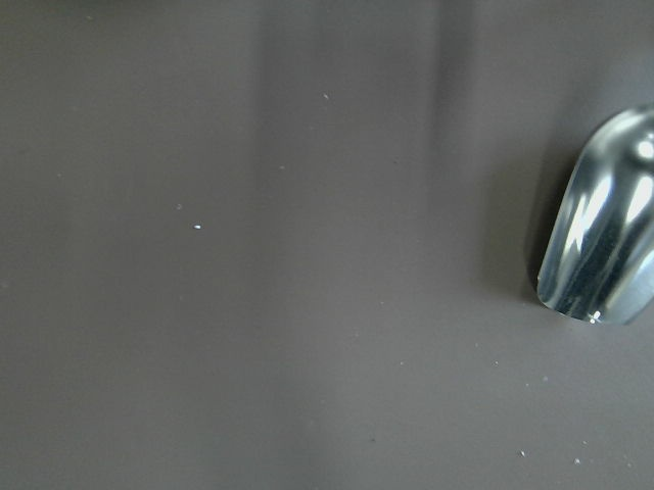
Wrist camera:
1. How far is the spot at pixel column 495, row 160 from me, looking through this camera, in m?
roughly 0.327 m
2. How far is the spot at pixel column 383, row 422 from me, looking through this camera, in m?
roughly 0.332 m
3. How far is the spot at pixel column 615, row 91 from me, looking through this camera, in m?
roughly 0.326 m
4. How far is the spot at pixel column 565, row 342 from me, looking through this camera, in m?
roughly 0.331 m
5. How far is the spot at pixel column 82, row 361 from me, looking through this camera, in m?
roughly 0.329 m
